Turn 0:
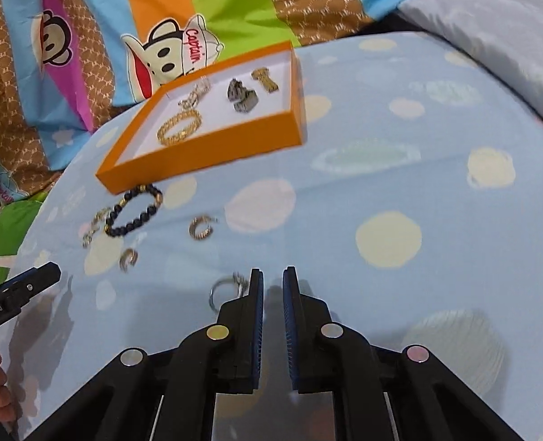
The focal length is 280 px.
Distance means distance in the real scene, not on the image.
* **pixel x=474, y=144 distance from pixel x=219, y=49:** 477 millimeters
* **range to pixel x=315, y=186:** 176 millimeters
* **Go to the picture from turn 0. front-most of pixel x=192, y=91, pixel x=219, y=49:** pixel x=192, y=91
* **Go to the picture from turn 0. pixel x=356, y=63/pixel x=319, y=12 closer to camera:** pixel x=356, y=63
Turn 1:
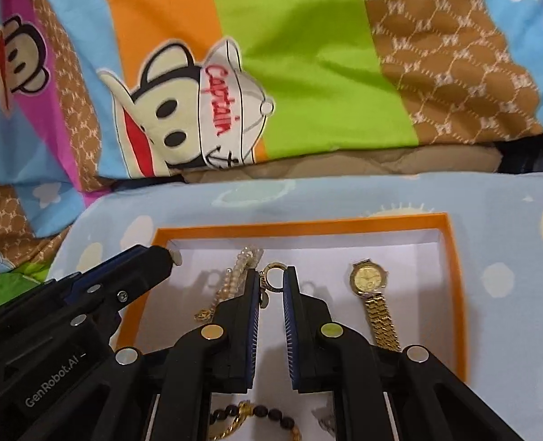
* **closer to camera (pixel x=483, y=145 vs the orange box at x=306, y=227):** the orange box at x=306, y=227
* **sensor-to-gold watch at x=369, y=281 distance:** 157 millimeters
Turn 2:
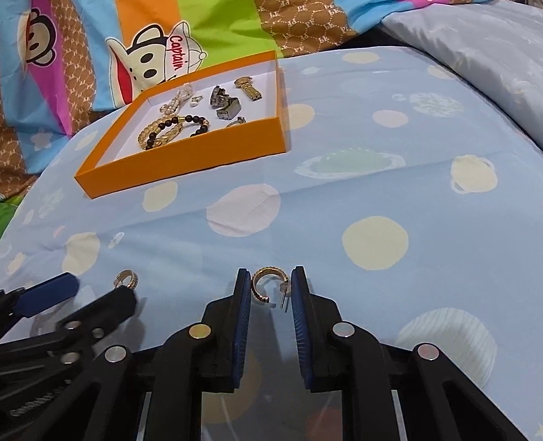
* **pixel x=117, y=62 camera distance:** 445 millimeters
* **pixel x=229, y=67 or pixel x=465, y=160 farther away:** pixel x=229, y=67
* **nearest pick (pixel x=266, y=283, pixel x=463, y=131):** pixel x=266, y=283
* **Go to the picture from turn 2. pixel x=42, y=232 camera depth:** 243 millimeters
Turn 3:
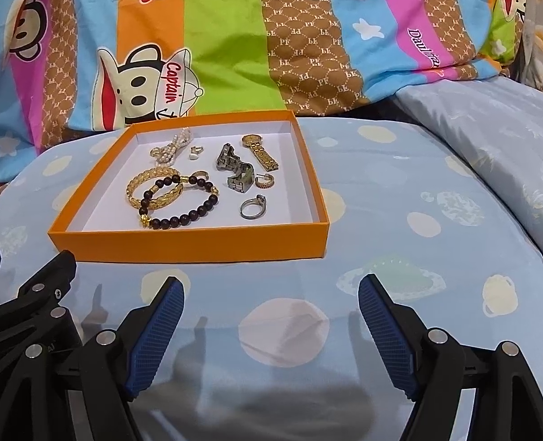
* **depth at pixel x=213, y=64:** 425 millimeters
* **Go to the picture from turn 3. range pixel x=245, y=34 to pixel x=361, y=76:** 210 millimeters
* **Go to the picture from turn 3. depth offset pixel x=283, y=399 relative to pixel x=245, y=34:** -283 millimeters
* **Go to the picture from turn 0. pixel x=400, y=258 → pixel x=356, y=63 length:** 245 millimeters
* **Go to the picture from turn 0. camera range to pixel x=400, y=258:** 127 millimeters
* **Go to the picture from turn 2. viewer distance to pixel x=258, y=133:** 195 millimeters
